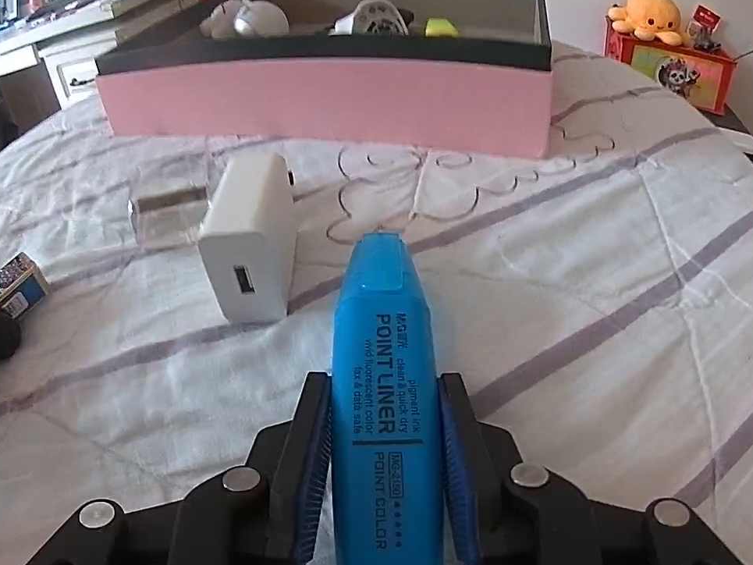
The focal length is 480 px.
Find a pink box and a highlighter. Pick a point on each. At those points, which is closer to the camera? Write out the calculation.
Pink box: at (469, 94), depth ≈ 21.6 cm
Highlighter: at (387, 418), depth ≈ 10.1 cm
Comparison: 10.1 < 21.6
Closer to the camera: highlighter
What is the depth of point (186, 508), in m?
0.066
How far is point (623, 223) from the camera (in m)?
0.182
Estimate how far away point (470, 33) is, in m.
0.386
